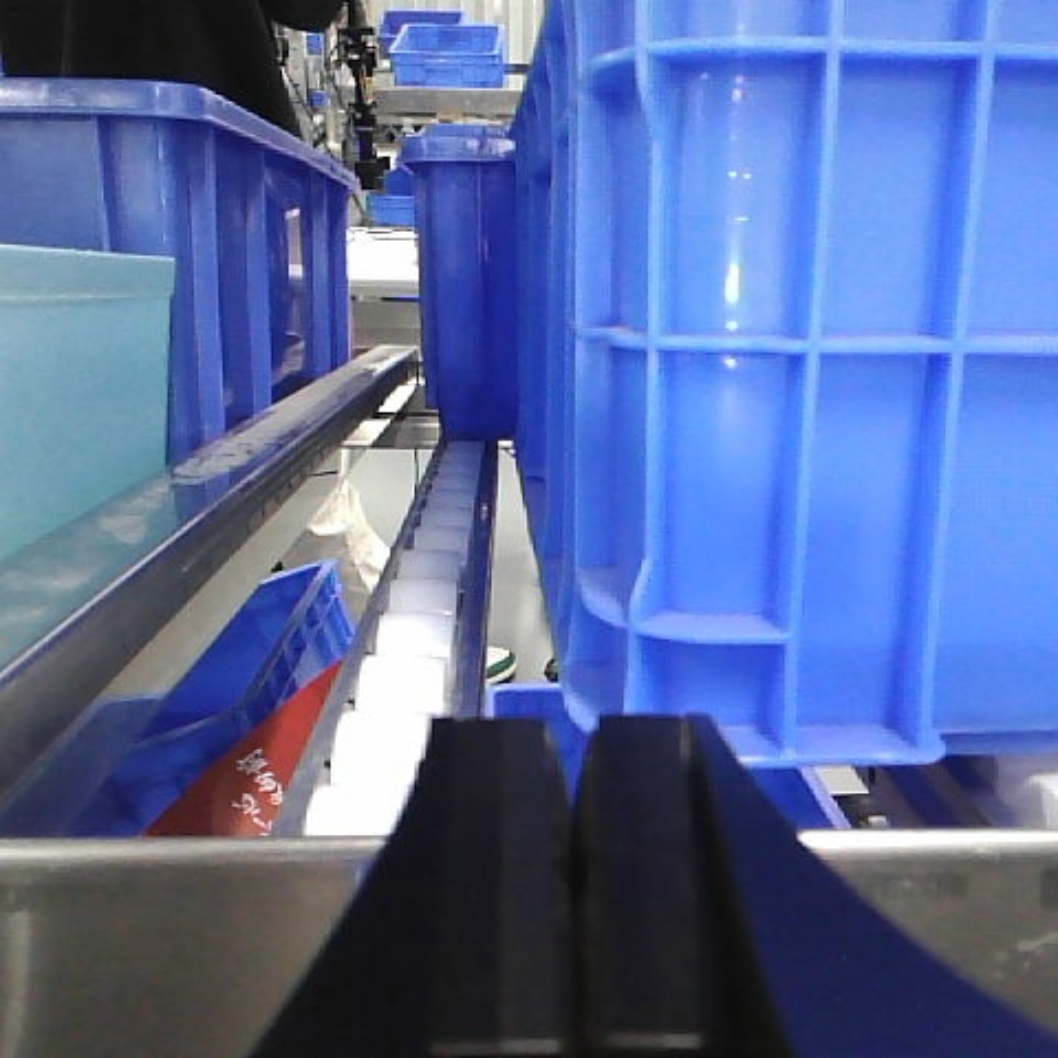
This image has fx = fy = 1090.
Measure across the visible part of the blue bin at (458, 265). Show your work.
Actual span ≈ 18.0 cm
Endpoints: (457, 126), (461, 437)
Span in pixels = sqrt((461 - 457)^2 + (437 - 126)^2) = 311 px
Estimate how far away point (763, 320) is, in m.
0.209
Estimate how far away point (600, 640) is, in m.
0.252
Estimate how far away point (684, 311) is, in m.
0.211
